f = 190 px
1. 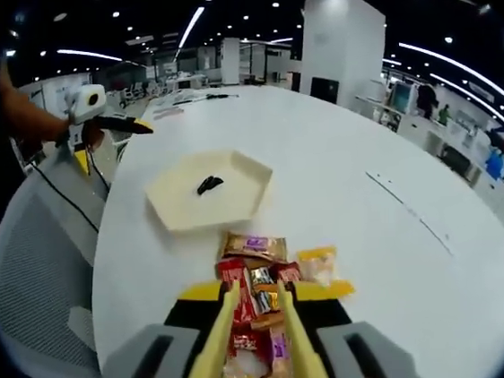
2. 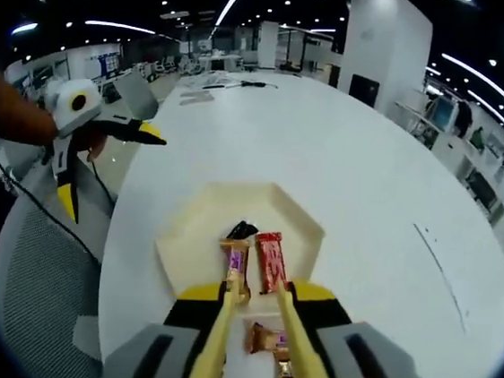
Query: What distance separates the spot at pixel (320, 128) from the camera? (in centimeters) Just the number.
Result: 56.0
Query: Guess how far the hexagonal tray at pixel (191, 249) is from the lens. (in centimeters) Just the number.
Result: 23.5
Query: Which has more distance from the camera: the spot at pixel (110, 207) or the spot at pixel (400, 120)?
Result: spot at pixel (400, 120)
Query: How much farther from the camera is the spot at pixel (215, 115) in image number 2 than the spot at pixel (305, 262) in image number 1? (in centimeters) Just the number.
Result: 38.4
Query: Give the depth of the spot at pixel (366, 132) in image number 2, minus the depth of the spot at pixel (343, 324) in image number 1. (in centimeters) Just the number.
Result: 54.1
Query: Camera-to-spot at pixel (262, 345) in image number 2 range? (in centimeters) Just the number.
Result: 14.3
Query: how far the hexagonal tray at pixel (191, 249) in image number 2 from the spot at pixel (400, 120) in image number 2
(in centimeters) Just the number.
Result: 324.6
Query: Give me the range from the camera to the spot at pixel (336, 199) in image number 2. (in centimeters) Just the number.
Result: 32.5
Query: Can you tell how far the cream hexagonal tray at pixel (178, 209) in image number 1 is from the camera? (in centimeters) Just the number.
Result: 28.7
